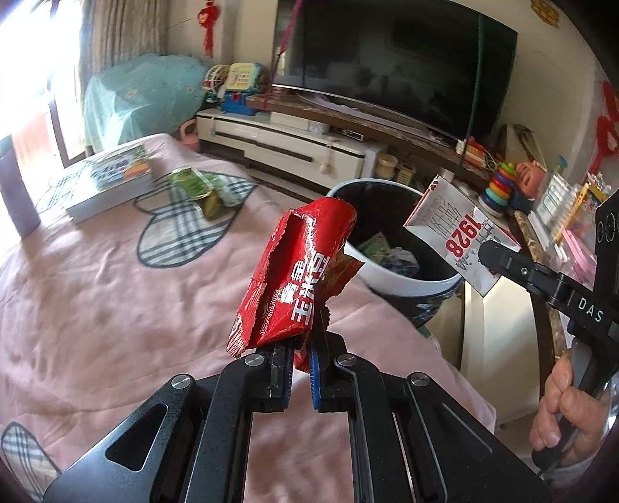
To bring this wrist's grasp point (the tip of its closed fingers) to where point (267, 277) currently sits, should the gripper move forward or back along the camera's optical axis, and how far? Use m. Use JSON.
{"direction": "back", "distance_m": 0.032}

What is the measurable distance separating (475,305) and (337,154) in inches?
33.98

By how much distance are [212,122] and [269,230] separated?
1395 mm

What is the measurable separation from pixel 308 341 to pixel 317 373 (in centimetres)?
1.8

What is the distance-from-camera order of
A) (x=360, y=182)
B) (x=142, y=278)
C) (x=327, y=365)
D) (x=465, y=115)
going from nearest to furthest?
(x=327, y=365)
(x=142, y=278)
(x=360, y=182)
(x=465, y=115)

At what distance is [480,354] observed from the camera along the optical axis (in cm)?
54.9

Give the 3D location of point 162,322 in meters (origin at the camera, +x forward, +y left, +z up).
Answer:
(0.178, 0.119, -0.060)

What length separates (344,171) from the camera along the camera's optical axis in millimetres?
1044

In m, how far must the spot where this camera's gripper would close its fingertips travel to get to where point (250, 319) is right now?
0.044

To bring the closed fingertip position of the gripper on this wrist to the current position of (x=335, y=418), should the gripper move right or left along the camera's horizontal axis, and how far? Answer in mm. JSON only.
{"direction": "right", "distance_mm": 27}

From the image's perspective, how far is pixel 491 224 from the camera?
12.0 cm

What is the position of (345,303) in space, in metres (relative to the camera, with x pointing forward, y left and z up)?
(0.208, -0.043, -0.044)

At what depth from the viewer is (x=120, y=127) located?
1005mm

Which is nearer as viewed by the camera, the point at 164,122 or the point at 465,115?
the point at 465,115

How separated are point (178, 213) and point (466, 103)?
1.162m

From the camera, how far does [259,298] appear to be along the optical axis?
0.311 ft

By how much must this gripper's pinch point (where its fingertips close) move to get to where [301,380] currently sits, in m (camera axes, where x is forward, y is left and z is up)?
(0.029, -0.003, -0.059)

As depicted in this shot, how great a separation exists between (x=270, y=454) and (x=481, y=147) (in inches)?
46.84

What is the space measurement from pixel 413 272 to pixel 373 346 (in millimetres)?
178

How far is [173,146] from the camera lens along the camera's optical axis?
43.0cm

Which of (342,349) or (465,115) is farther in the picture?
(465,115)

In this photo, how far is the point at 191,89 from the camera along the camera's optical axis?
1191 mm

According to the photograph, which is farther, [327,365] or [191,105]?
[191,105]

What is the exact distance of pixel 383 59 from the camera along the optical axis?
0.778 metres

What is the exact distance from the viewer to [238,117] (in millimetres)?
1197

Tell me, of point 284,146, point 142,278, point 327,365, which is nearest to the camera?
point 327,365

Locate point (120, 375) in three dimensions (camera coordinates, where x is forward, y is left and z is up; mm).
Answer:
(136, 146, -100)
